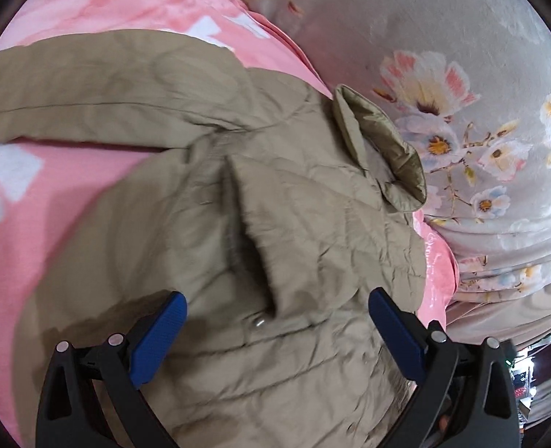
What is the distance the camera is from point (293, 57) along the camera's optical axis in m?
0.369

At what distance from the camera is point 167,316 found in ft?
0.287

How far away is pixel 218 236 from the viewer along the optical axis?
0.151 metres

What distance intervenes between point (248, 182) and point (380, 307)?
5.04 inches

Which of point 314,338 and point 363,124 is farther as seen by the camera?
point 363,124

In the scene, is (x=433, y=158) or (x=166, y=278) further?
(x=433, y=158)

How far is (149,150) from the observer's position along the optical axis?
0.161 m

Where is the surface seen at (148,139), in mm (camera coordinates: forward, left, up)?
(140, 95, 63)

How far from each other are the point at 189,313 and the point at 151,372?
0.195ft

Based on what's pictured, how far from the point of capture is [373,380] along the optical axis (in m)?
0.203

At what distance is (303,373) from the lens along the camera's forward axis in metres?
0.149

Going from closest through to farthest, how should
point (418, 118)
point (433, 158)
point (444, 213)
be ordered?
point (418, 118) → point (433, 158) → point (444, 213)

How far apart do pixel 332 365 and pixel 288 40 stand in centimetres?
56.5

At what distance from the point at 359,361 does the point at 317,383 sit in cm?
7.0

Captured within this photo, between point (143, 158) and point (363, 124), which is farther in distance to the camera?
point (363, 124)

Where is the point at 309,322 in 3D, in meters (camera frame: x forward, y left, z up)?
(0.173, -0.029, -0.083)

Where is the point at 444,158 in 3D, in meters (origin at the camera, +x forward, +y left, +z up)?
(0.464, -0.463, 0.180)

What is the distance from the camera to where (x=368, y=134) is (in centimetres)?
35.8

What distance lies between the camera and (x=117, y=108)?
124 millimetres

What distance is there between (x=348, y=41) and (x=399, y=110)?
192mm

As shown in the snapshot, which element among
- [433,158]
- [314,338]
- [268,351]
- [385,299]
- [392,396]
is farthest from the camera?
[433,158]

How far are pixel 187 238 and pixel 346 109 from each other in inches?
11.30

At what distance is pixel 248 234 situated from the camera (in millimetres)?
160
